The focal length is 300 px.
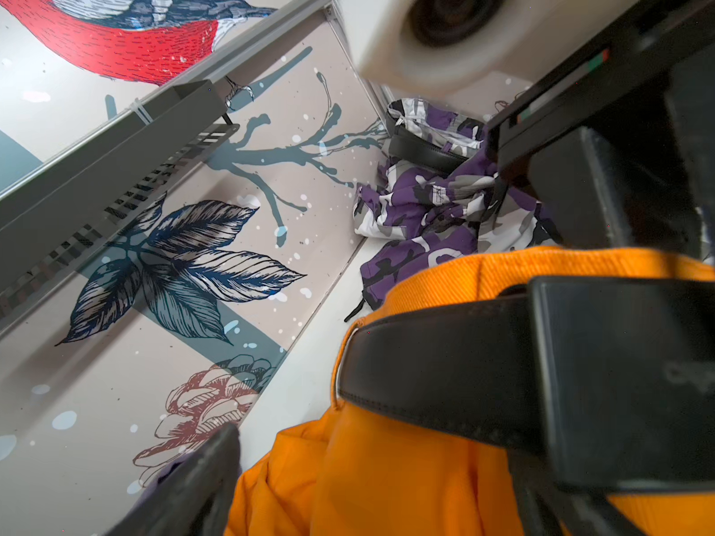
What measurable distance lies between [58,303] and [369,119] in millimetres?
674

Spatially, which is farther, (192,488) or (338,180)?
(338,180)

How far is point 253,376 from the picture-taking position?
1.949 ft

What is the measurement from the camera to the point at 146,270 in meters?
0.488

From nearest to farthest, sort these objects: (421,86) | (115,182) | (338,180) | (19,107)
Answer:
(421,86) → (115,182) → (19,107) → (338,180)

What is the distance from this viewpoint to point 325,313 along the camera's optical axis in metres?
0.605

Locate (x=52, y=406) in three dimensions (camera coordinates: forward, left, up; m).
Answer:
(0.427, 0.407, -0.174)

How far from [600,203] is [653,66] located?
0.031 meters

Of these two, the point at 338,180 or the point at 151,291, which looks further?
the point at 338,180

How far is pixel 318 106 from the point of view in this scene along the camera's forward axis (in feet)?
2.174

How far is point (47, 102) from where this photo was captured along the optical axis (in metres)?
0.411

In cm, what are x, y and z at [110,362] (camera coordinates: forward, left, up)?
(46.3, 36.2, -13.0)

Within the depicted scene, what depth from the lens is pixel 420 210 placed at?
546mm

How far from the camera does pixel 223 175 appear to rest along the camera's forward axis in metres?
0.553

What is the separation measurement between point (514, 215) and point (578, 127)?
1.194 ft

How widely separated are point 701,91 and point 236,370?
0.632 meters

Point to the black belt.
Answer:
(433, 370)

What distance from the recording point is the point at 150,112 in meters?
0.430
